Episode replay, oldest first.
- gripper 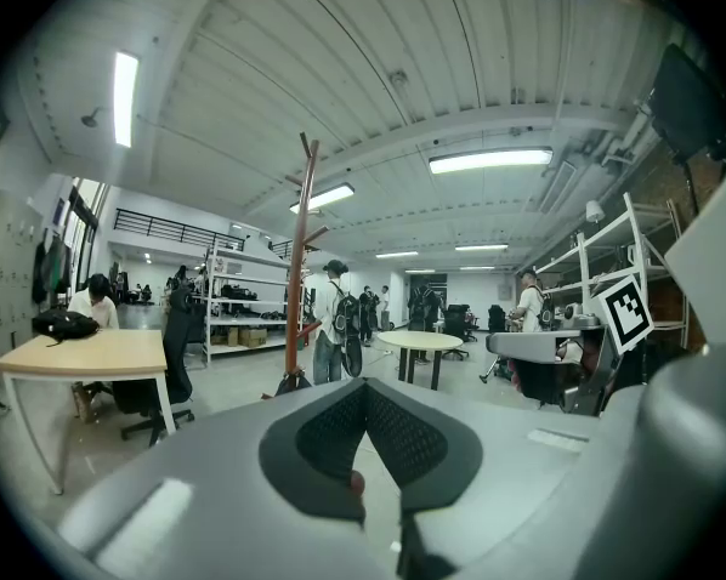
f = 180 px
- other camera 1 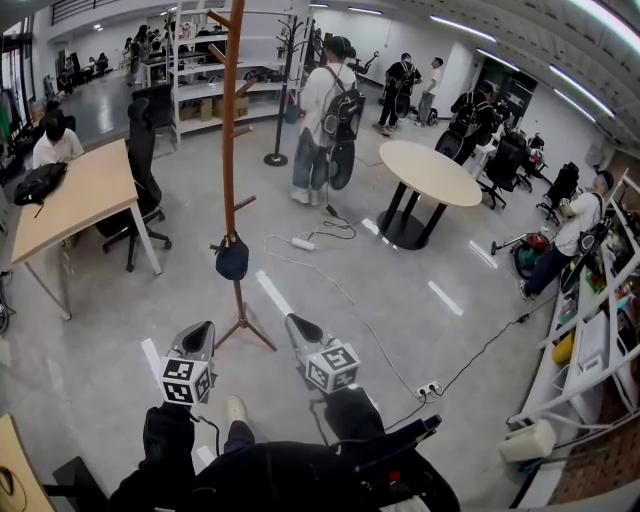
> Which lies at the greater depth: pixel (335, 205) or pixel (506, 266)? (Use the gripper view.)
pixel (506, 266)
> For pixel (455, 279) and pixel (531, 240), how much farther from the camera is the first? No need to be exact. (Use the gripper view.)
approx. 2.1m
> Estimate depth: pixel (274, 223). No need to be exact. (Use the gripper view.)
approx. 4.1m
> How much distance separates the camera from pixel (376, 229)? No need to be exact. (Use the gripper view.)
approx. 4.1m
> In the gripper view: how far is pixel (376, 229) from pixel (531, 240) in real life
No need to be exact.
approx. 4.3m
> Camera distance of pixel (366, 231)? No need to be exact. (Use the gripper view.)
approx. 4.3m
